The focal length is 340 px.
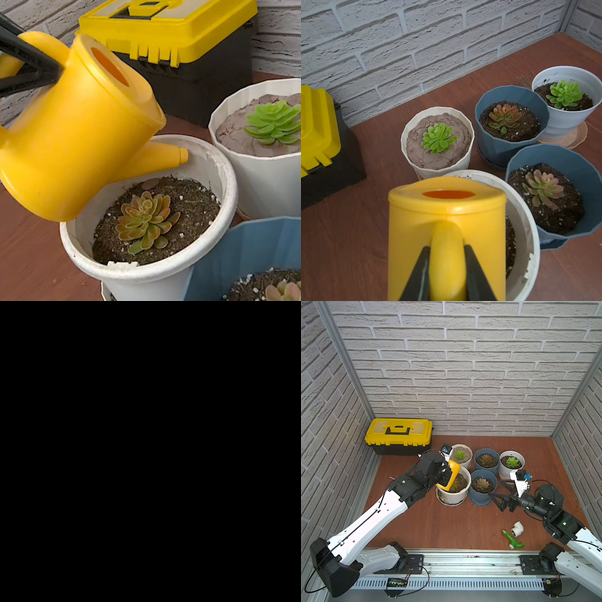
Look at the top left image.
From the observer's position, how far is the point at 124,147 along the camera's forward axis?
26.5 centimetres

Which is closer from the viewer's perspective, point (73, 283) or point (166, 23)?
point (73, 283)

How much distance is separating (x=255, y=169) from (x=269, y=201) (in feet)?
0.164

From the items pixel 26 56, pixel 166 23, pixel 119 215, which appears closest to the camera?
pixel 26 56

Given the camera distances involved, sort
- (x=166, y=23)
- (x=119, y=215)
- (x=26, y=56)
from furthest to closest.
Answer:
(x=166, y=23)
(x=119, y=215)
(x=26, y=56)

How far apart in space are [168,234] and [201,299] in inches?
3.01

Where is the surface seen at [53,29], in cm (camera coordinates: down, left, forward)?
(-25.8, 22.8, 78.5)

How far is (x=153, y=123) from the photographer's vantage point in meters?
0.259

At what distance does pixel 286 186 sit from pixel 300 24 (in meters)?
0.369

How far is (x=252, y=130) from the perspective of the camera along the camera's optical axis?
37.3 cm

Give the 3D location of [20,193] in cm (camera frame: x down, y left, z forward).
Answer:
(3.4, 10.9, 27.4)

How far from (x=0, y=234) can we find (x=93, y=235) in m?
0.300

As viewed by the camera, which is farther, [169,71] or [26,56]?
[169,71]

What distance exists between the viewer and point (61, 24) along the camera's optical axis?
2.606 feet

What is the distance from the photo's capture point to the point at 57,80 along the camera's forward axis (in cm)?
25.8

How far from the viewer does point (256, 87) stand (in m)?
0.434

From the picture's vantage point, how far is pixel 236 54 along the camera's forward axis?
0.606 meters

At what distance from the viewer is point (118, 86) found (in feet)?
0.801

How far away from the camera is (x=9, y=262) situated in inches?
20.17

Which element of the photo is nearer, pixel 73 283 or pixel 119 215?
pixel 119 215

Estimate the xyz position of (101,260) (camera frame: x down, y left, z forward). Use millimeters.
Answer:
(105, 51, 335)

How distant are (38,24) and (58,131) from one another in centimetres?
59.2

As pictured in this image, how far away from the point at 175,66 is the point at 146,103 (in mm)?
321
